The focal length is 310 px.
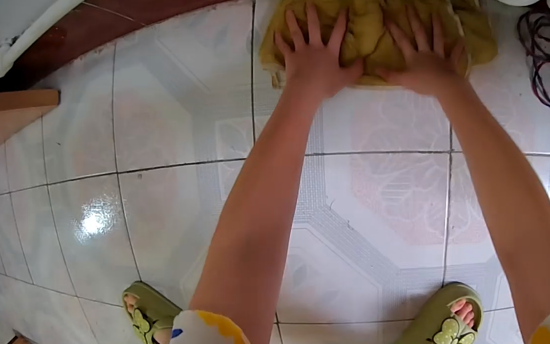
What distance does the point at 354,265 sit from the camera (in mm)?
470

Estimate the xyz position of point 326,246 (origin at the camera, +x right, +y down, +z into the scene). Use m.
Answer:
(0.080, 0.117, 0.475)

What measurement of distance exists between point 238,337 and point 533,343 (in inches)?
7.67

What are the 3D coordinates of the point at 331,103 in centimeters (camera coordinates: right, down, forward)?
(7.9, -10.1, 44.3)

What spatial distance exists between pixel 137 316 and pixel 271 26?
1.843ft

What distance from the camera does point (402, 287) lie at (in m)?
0.460

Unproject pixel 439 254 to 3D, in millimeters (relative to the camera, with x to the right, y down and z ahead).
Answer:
(264, 134, 437)

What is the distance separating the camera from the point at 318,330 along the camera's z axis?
514mm

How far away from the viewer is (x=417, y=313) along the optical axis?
461 mm

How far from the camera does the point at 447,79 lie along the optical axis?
0.298 metres

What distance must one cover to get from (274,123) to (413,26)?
0.258 meters

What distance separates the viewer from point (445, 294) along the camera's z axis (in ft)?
1.406

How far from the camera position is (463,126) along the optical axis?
0.264m

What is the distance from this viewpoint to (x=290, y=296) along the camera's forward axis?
1.670 ft

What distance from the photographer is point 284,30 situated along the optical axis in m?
0.432
